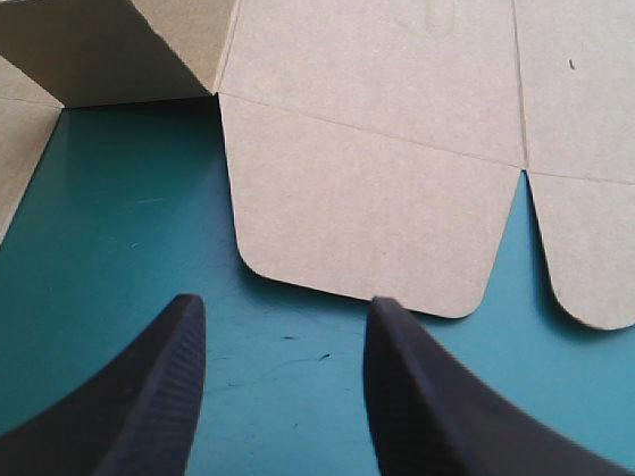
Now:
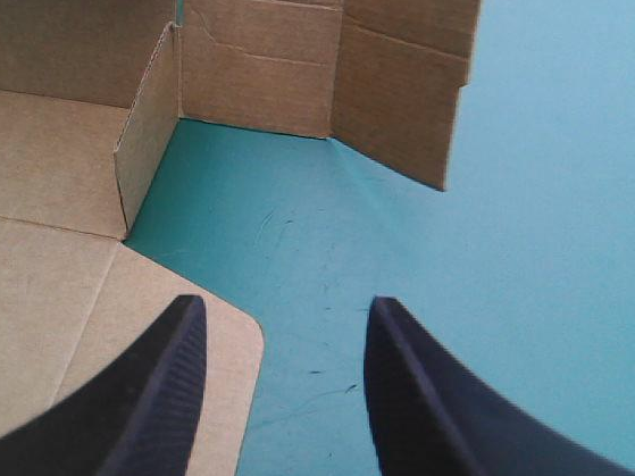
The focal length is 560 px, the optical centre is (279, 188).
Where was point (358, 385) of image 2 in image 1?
[332, 356]
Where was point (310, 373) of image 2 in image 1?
[283, 338]
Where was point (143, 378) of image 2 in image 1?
on the gripper
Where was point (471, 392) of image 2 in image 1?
on the gripper
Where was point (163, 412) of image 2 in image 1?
on the gripper
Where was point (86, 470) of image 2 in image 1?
on the gripper
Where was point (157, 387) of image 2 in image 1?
on the gripper
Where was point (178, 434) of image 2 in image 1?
on the gripper
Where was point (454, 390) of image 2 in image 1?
on the gripper
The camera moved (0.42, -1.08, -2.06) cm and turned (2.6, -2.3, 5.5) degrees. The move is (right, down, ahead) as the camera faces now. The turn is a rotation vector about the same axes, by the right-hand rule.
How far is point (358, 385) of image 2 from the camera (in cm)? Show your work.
In image 1: (332, 356)
Lens distortion: small
With the camera's turn undone = (332, 356) rotated by (-2.6, 2.3, -5.5) degrees = (373, 378)
Parallax in x = 373 − 358 = 15 px
Pixels from centre = 373 − 279 = 94 px
Depth = (focal length × move right − pixels from centre × move ahead) ÷ parallax = (560 × 0.42 − 94 × (-2.06)) ÷ 15 = (235.2 − (-193.64)) ÷ 15 = 428.84 ÷ 15 = 28.6 cm
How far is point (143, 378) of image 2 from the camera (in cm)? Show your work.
In image 1: it moves with the camera, so can't triangulate
Depth ≈ 8.4 cm
